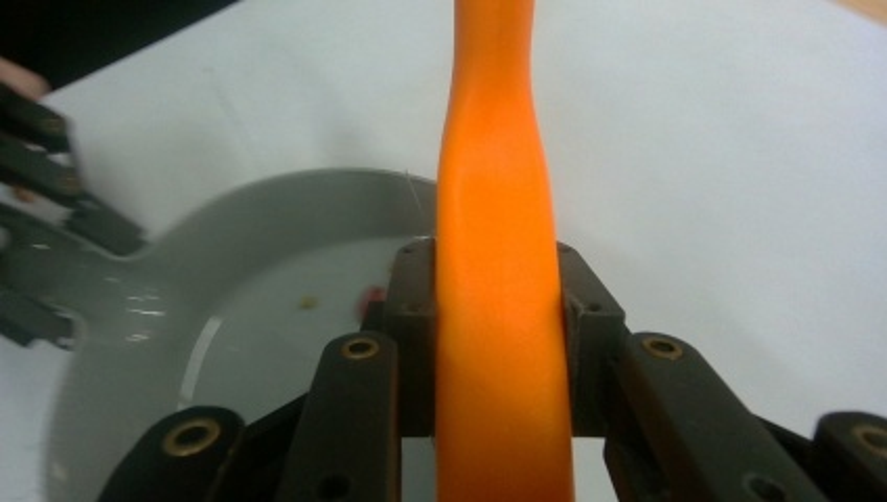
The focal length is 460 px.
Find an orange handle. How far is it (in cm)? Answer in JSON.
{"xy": [503, 398], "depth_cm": 7.5}
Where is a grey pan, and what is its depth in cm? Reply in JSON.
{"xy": [210, 314], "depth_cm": 19.8}
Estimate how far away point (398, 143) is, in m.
0.233
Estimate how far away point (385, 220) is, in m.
0.206
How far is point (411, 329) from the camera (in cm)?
7.8
